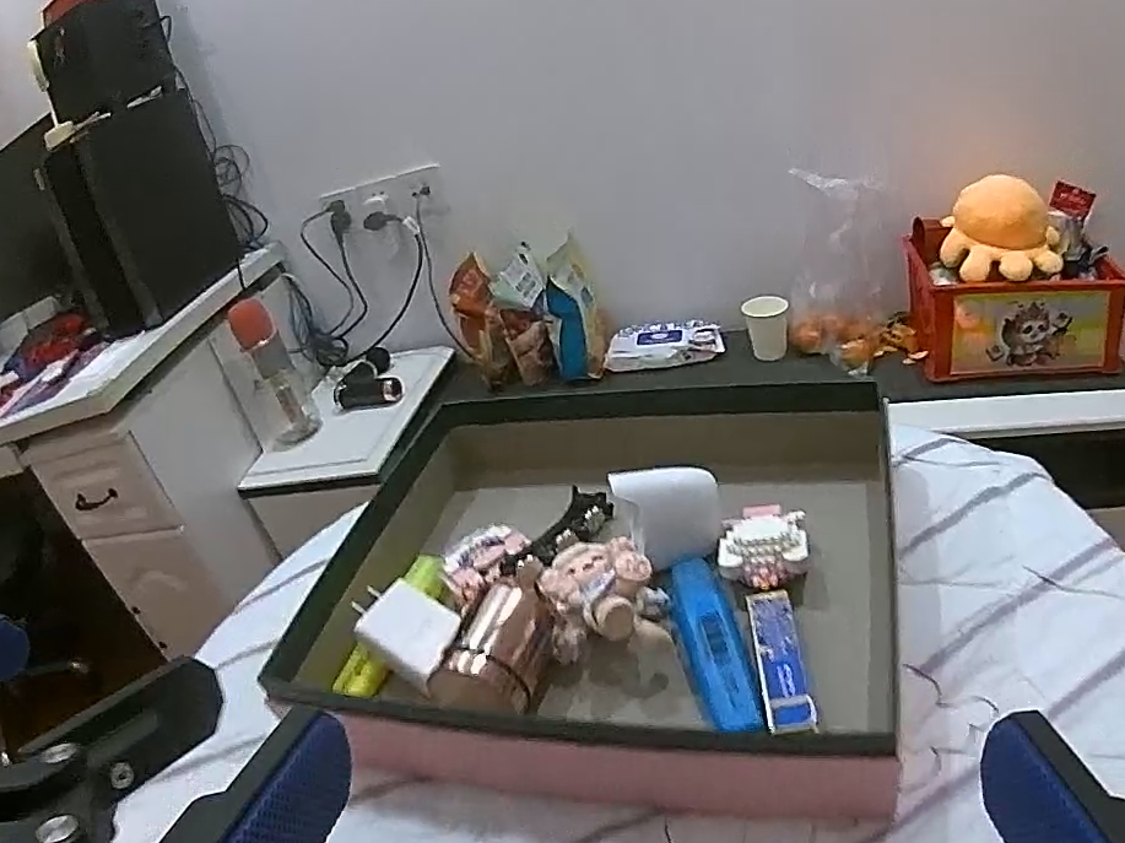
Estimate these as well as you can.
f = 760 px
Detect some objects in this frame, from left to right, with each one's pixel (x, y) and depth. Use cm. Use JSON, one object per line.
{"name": "black computer tower", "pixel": [144, 225], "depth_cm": 96.1}
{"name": "white charger", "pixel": [405, 627], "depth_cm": 35.8}
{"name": "rose gold bottle", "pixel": [498, 660], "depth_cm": 32.1}
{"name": "pink plush doll", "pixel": [605, 590], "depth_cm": 33.5}
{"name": "pink and black box", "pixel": [625, 725], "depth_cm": 26.5}
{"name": "white cup", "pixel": [766, 318], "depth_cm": 116.5}
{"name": "orange octopus plush", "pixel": [1000, 222], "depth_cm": 95.7}

